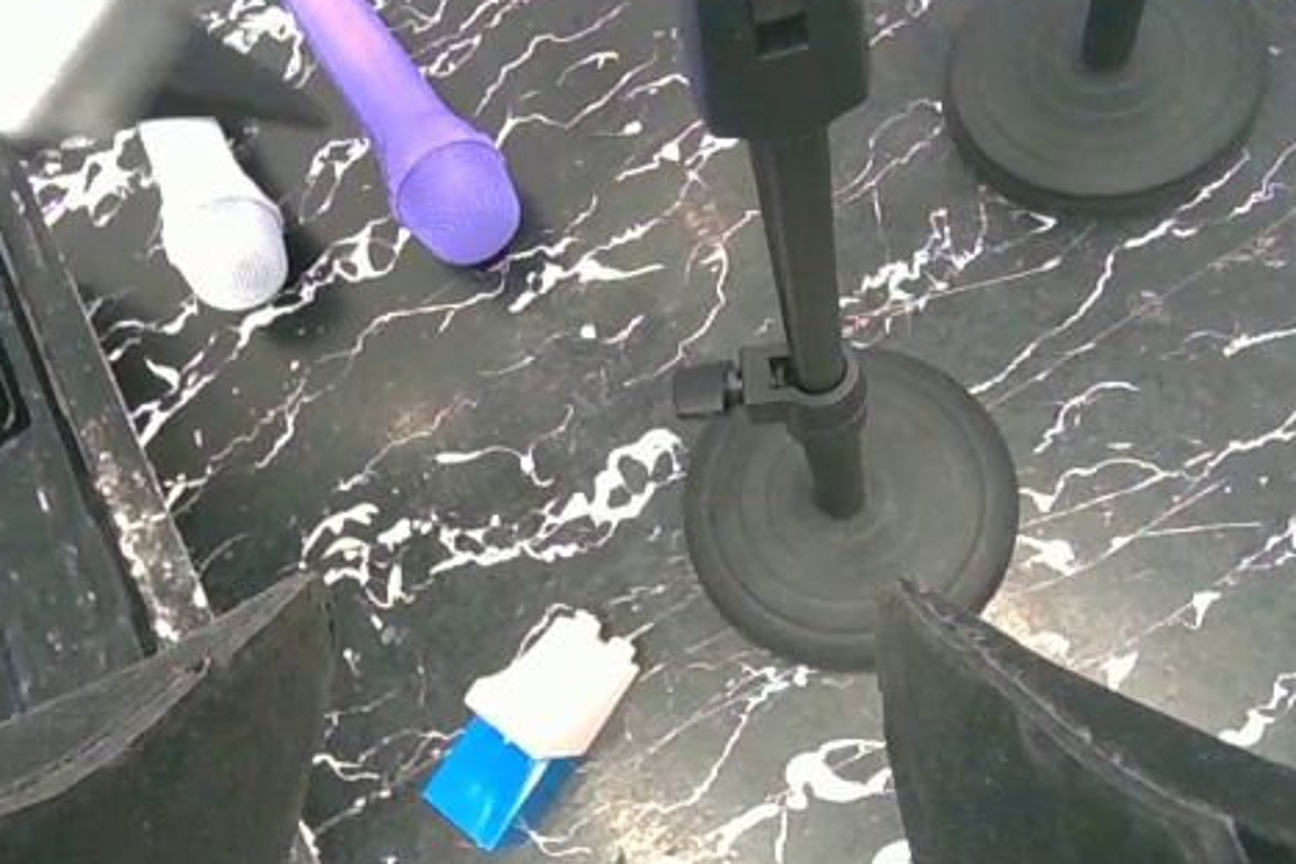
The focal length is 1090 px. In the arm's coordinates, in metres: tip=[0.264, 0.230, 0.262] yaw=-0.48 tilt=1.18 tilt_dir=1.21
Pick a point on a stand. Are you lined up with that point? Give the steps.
Stand: pixel (1111, 103)
Where the gripper would land if lowered straight down: (804, 720)
Error right in the image: about 0.121 m
Error up in the image: about 0.207 m
Image right, in the arm's axes = (cos(yaw), sin(yaw)) = (cos(-0.48), sin(-0.48)) = (0.887, -0.462)
Image up, in the arm's axes = (-sin(yaw), cos(yaw)) = (0.462, 0.887)
Move = error right * image right + error up * image up = 0.121 * (0.887, -0.462) + 0.207 * (0.462, 0.887) = (0.203, 0.128) m
Goal = tip + move = (0.264, 0.230) + (0.203, 0.128) = (0.467, 0.358) m
Distance to move = sqrt(0.203^2 + 0.128^2) = 0.240 m
Lined up (within 0.02 m)? 0.240 >= 0.02, so no
